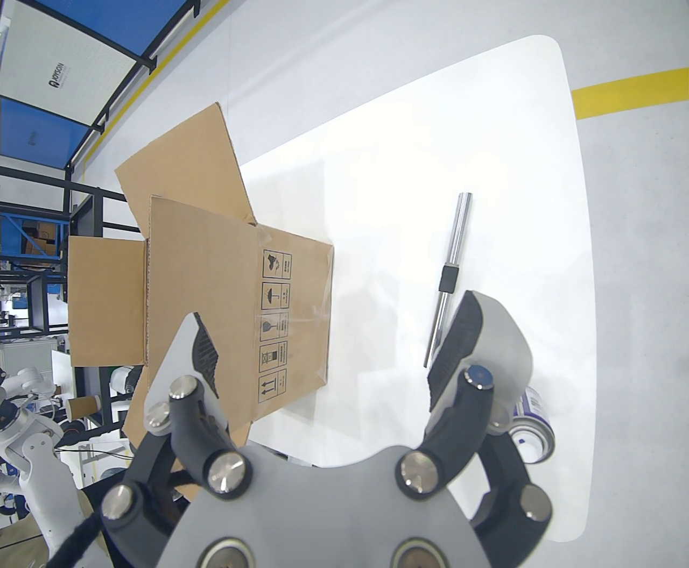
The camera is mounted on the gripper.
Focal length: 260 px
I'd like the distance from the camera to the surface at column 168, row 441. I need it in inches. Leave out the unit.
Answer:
3.1
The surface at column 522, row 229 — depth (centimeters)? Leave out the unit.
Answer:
29.4
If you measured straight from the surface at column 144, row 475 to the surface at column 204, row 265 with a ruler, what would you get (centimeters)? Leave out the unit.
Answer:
19.2
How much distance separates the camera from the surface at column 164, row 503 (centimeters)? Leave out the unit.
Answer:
6.7
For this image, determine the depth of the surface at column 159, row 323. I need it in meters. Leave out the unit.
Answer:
0.206
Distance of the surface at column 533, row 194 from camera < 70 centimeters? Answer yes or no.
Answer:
yes
